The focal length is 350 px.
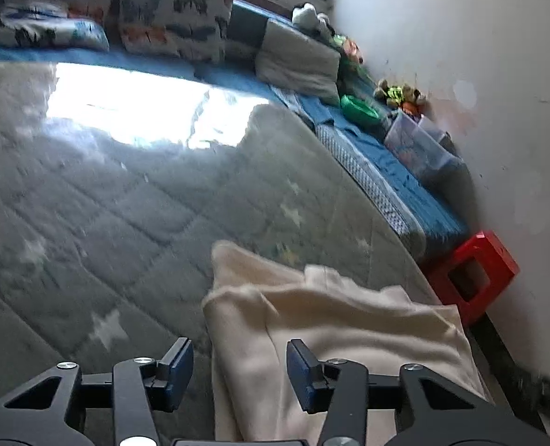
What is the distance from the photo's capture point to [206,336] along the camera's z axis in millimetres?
202

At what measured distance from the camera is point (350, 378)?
0.304ft

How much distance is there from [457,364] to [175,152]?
32.5cm

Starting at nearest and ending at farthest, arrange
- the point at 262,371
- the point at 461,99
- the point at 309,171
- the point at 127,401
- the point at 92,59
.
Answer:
1. the point at 127,401
2. the point at 262,371
3. the point at 309,171
4. the point at 92,59
5. the point at 461,99

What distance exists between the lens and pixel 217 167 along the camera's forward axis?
356 mm

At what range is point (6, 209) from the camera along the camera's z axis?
19.3 centimetres

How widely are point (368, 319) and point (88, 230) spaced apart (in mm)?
203

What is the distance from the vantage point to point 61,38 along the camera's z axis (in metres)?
1.142

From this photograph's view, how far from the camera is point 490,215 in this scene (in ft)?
5.614

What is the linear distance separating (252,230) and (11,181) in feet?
0.689

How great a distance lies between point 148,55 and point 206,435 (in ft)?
5.687

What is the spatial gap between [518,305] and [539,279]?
189 millimetres

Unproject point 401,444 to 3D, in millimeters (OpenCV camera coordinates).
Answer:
(28, 44, 58)

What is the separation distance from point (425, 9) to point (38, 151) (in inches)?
103.04

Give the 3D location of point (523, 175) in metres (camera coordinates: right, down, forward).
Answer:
(1.364, -0.299, 1.546)

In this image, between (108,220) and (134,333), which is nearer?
(134,333)

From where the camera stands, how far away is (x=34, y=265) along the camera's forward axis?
0.177 meters

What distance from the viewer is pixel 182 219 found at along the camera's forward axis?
274mm

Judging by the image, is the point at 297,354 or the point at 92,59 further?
the point at 92,59

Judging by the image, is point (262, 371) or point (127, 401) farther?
point (262, 371)

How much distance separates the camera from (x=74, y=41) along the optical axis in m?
1.192

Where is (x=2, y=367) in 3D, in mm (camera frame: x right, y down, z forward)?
(-136, 69, 123)

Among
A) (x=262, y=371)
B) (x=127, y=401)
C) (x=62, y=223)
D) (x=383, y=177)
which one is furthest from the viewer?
(x=383, y=177)
